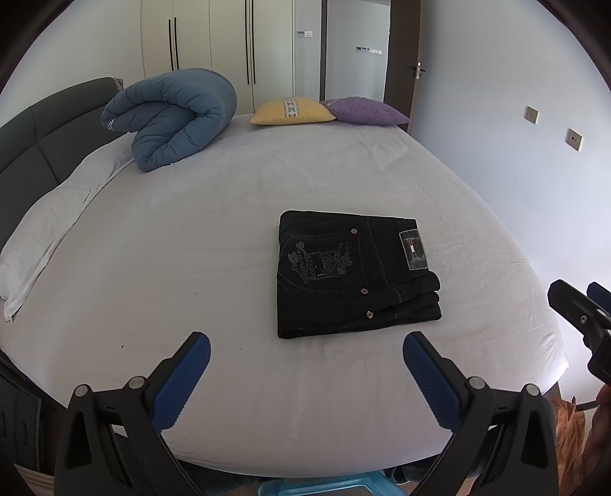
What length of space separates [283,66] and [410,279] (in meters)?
2.516

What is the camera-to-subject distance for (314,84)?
2.274 meters

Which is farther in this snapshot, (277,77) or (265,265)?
(277,77)

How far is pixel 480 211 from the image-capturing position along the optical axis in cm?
46.0

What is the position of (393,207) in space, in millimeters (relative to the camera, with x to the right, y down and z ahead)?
(195, -125, 480)

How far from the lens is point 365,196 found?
0.514 meters

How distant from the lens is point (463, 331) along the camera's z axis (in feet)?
0.912

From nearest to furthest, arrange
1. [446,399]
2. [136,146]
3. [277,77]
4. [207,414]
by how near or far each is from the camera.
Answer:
1. [446,399]
2. [207,414]
3. [136,146]
4. [277,77]

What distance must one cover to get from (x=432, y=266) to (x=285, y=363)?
0.290 m

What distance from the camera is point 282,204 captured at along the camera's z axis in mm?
502

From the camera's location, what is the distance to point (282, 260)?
0.360 metres

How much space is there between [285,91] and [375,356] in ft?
8.424

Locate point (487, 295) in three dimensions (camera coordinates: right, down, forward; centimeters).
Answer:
(31.7, 5.5, 31.4)

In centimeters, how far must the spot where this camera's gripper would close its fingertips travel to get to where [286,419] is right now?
16.6

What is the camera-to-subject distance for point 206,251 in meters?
0.413

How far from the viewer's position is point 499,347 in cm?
25.2

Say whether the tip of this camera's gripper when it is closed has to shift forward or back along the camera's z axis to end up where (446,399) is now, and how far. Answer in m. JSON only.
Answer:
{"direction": "back", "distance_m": 0.060}

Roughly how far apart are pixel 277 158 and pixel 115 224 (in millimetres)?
541

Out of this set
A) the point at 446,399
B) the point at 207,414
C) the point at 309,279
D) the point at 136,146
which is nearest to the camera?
the point at 446,399

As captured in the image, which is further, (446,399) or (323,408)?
(323,408)

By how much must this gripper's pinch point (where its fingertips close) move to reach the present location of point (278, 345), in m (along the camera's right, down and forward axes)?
(-0.035, 0.071, 0.156)

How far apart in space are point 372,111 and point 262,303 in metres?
1.025

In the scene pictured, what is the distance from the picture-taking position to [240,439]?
0.198 m

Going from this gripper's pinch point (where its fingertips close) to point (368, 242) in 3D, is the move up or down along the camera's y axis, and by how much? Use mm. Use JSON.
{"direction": "up", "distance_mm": 71}

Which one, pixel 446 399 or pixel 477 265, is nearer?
pixel 446 399

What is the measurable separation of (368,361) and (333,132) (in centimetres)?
89.8

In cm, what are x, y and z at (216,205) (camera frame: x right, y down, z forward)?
(-21.3, -13.8, 51.4)
